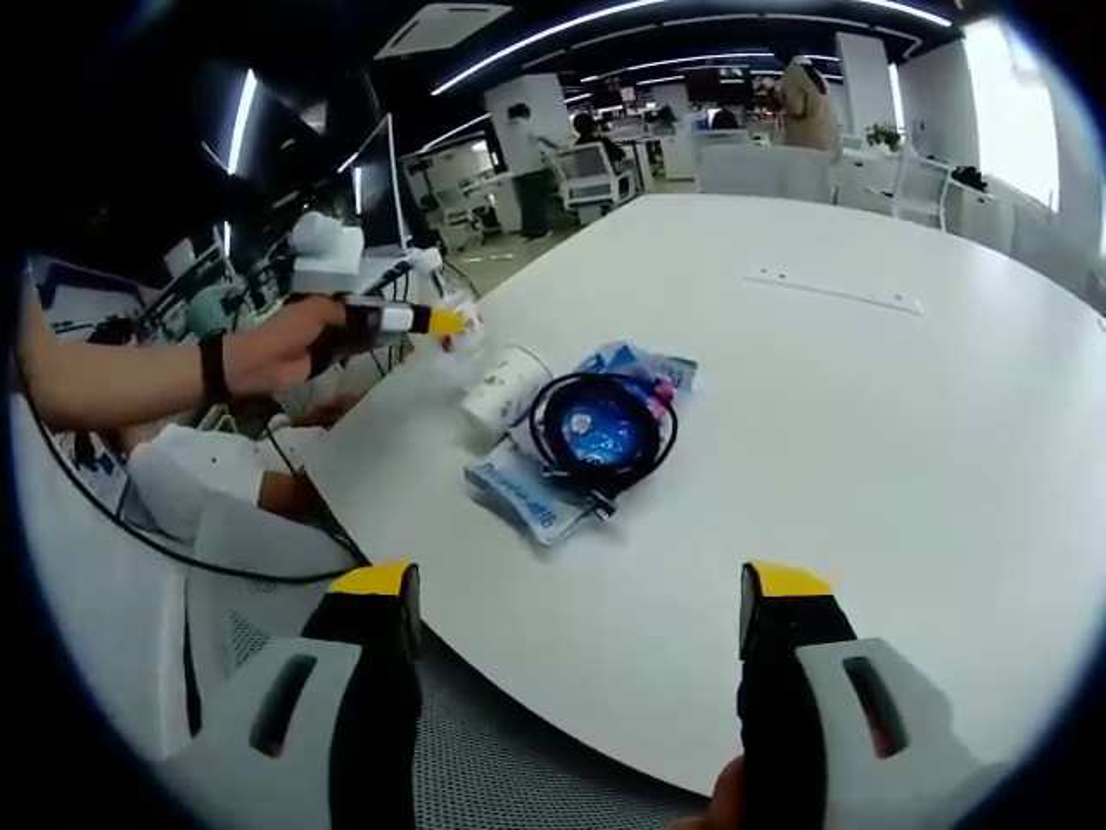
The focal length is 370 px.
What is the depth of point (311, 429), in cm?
69.3
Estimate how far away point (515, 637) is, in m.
0.21
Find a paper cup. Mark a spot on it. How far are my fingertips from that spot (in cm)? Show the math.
Where the fingertips would meet: pixel (601, 554), depth ≈ 12.8 cm
Paper cup: pixel (502, 396), depth ≈ 33.0 cm
Ahead = object depth - fingertip depth = 33.0 - 12.8 = 20.2 cm
Right of the fingertips ≈ -7.4 cm
Down from the fingertips ≈ -6.3 cm
Distance = √(ahead² + right² + down²) = √(20.2² + (-7.4)² + (-6.3)²) = 22.4 cm
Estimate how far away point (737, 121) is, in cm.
196.3
